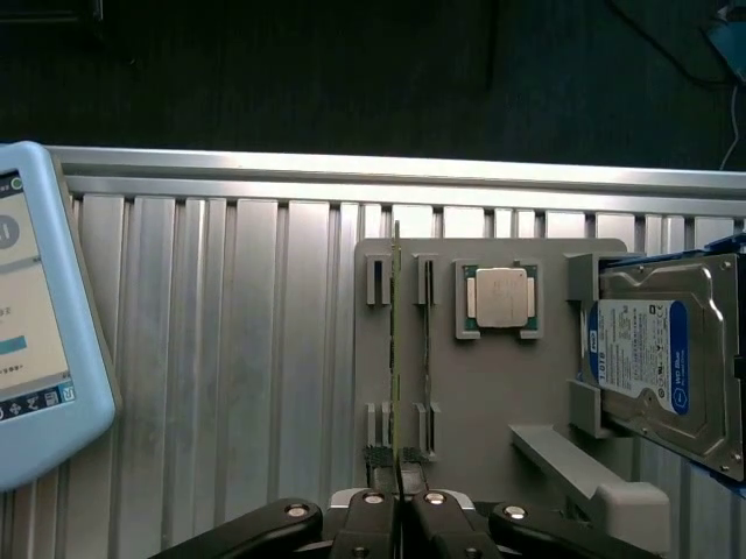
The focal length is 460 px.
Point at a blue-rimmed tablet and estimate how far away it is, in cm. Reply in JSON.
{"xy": [58, 390], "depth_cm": 30.6}
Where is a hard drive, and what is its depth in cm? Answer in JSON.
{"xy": [664, 349], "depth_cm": 24.3}
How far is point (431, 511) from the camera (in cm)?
10.2
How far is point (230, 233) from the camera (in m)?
0.355
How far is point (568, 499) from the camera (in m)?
0.337
